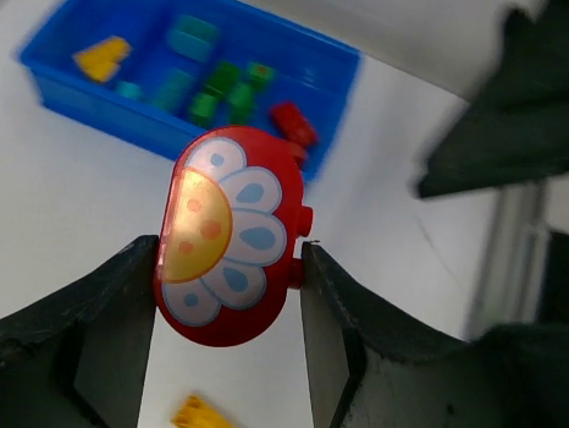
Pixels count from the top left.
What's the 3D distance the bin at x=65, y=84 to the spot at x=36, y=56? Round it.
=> 0.06 m
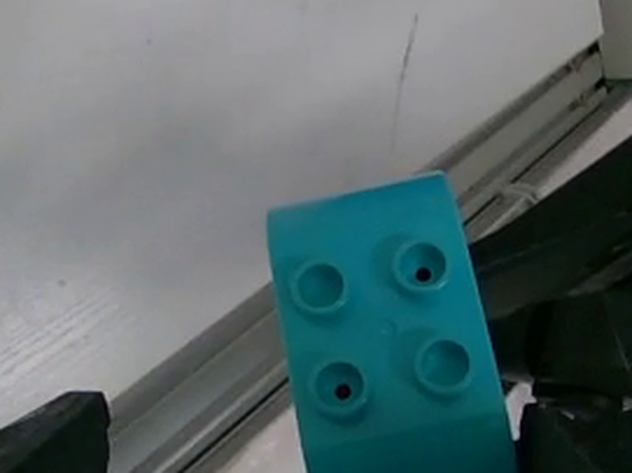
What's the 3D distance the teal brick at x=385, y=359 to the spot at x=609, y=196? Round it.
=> 0.06 m
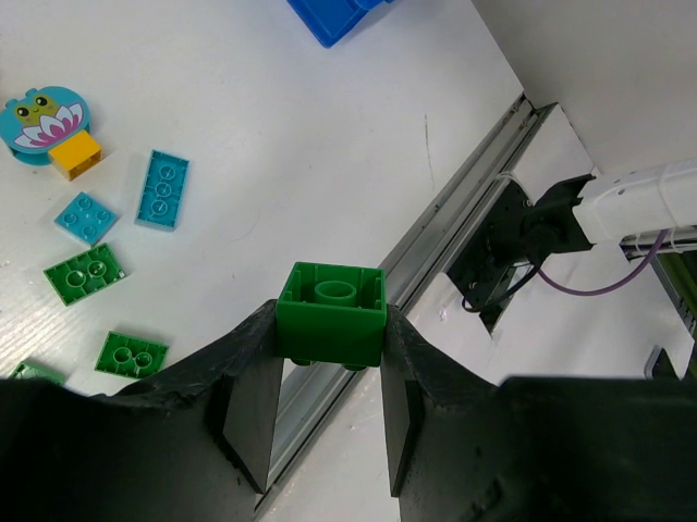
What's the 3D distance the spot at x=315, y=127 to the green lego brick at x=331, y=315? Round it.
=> 0.38 m
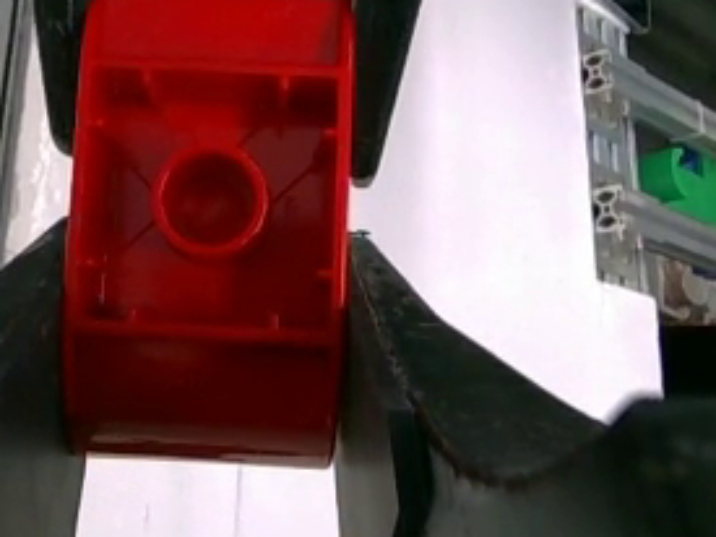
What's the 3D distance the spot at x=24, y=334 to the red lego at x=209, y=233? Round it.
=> 0.03 m
